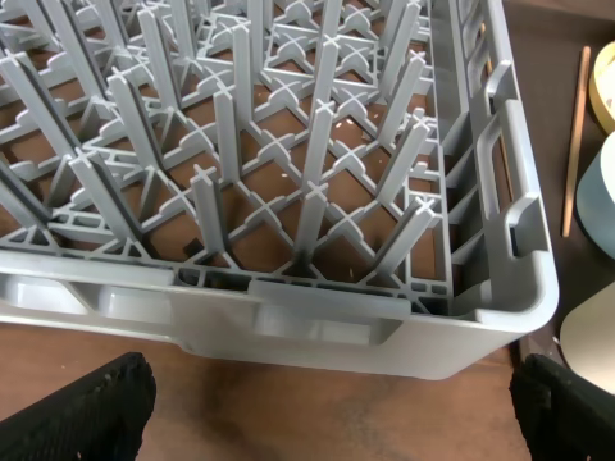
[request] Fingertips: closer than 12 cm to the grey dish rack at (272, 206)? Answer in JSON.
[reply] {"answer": false}
